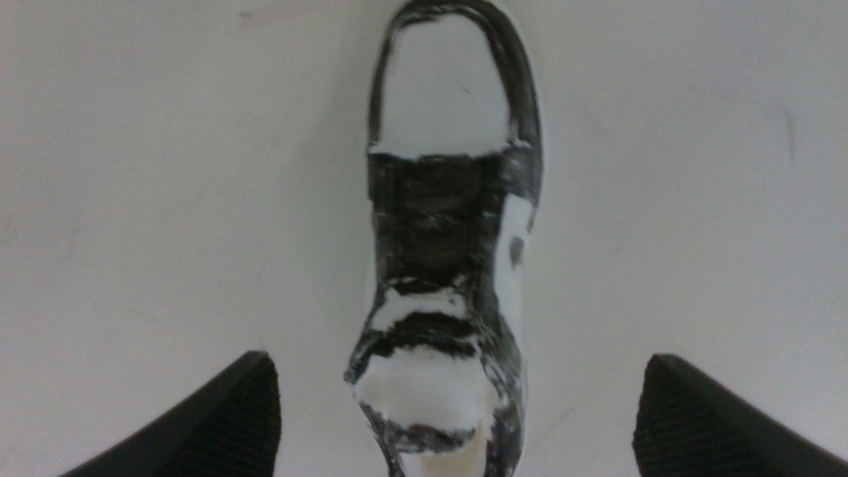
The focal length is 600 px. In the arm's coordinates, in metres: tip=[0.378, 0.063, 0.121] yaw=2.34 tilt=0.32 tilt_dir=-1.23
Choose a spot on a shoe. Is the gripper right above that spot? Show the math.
Shoe: pixel (433, 376)
Where the gripper would land: (518, 282)
Gap right in the picture ≈ -0.017 m
Gap up in the picture ≈ -0.018 m
Picture right, in the arm's axes = (cos(yaw), sin(yaw)) = (cos(2.34), sin(2.34)) = (-0.696, 0.718)
Picture up, in the arm's axes = (-sin(yaw), cos(yaw)) = (-0.718, -0.696)
Move = gap right × picture right + gap up × picture up = -0.017 × (-0.696, 0.718) + (-0.018) × (-0.718, -0.696) = (0.025, 0.000) m
Goal = tip + move = (0.378, 0.063) + (0.025, 0.000) = (0.403, 0.063) m
Distance to move = √(0.025² + 0.000²) = 0.025 m
Lined up (within 0.02 m)? 0.025 ≥ 0.02, so no
